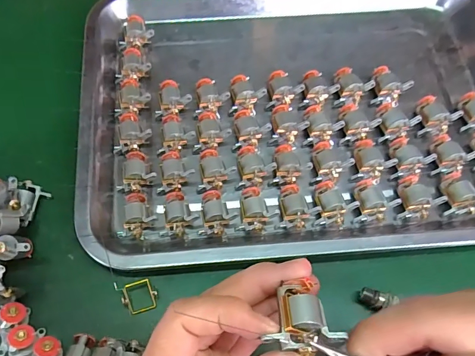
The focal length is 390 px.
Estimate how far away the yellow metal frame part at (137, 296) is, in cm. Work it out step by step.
Edge pixels: (122, 303), (157, 291)
True size ≈ 2.5 cm
Size in the image = √((157 - 122)² + (303 - 291)²) = 37 px
Distance = focal length · true size / size in the image = 390 · 2.5 / 37 = 26.4 cm
